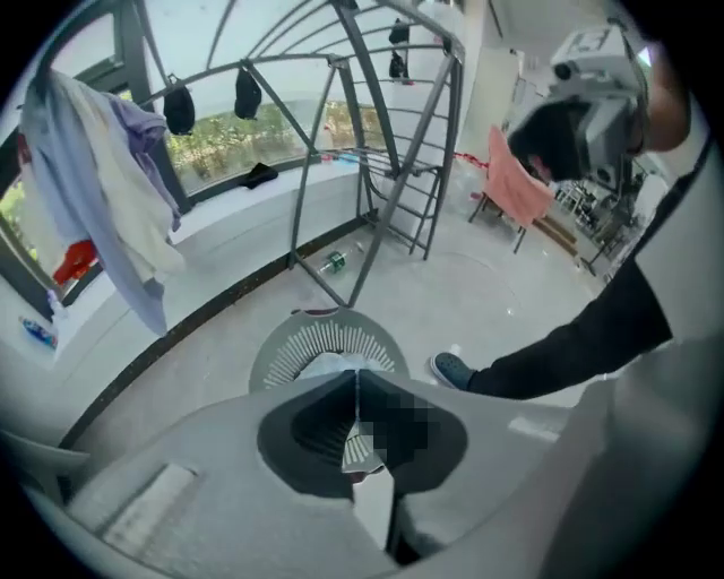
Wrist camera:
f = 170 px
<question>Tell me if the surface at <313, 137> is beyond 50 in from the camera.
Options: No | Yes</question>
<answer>No</answer>
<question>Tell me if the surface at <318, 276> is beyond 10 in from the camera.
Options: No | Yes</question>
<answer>Yes</answer>
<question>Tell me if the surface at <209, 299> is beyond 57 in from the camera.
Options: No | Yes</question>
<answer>No</answer>
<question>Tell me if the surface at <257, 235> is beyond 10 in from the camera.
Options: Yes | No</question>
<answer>Yes</answer>
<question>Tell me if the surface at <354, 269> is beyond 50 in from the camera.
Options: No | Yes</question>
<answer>No</answer>
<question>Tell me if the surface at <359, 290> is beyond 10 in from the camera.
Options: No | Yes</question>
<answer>Yes</answer>
